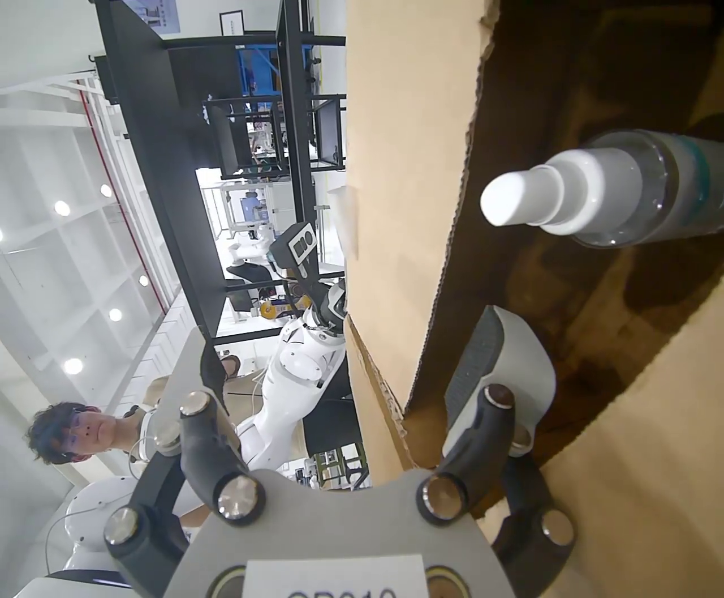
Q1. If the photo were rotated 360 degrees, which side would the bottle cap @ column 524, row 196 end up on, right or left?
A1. Right.

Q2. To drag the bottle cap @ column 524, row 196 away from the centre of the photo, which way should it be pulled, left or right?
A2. Right.

